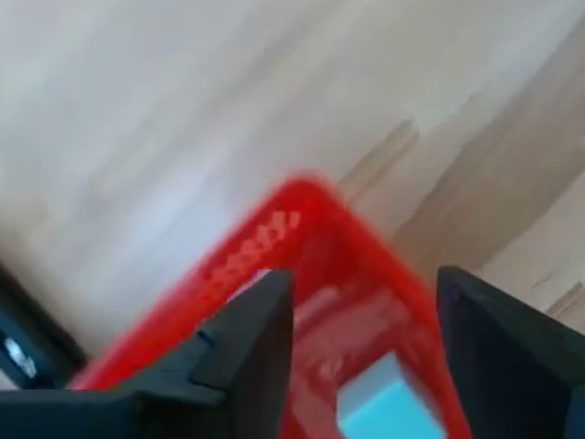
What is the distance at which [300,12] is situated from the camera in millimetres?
201

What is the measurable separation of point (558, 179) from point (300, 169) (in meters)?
0.109

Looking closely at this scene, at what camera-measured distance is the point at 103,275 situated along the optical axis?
0.740 ft

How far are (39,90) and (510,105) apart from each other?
203 mm

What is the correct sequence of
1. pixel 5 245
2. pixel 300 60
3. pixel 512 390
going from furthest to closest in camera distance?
pixel 5 245 → pixel 300 60 → pixel 512 390

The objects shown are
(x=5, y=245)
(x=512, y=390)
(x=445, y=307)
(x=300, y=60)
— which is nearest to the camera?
(x=512, y=390)

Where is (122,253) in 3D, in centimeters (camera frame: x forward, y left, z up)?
(22.3, 7.5, -1.5)

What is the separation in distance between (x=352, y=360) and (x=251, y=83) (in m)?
0.126

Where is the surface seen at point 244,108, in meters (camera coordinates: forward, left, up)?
(0.209, 0.020, 0.047)

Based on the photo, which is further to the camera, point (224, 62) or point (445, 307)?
point (224, 62)

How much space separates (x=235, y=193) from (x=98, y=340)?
9.3 centimetres

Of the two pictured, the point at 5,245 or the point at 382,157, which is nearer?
the point at 382,157

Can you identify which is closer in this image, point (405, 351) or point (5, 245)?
point (405, 351)

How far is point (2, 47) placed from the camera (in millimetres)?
219

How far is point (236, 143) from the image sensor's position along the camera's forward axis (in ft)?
0.692

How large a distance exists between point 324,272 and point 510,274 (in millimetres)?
80

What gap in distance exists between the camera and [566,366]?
0.201 ft

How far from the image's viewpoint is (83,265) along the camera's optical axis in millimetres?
226

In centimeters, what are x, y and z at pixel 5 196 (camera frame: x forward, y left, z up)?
(22.7, 12.9, 1.1)

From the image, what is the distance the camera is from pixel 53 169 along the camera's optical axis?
223 millimetres

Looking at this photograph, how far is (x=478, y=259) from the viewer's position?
0.203m

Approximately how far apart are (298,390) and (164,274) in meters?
0.078

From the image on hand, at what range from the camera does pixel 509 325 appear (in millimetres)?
74
